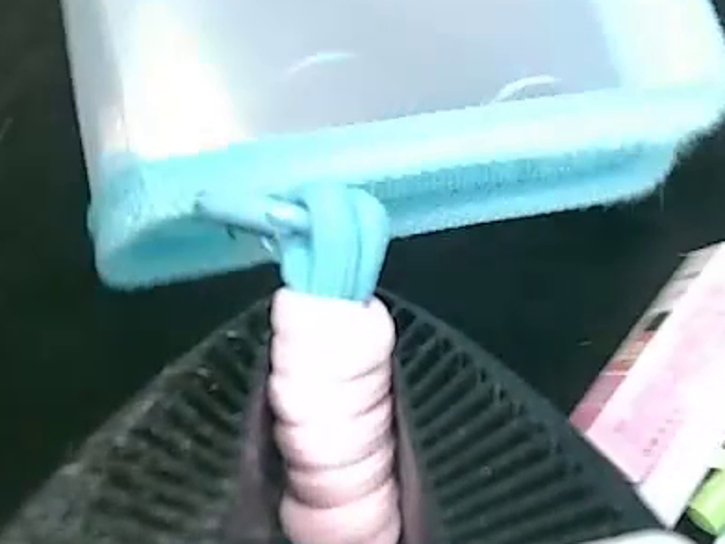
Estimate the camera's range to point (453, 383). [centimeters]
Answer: 11.0 centimeters
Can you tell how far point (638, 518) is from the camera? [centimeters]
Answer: 8.8 centimeters
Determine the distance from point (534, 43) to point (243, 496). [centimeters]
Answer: 15.1 centimeters
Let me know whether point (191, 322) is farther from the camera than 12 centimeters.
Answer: yes
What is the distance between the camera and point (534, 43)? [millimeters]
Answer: 209 millimeters
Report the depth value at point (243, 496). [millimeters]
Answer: 96 millimeters
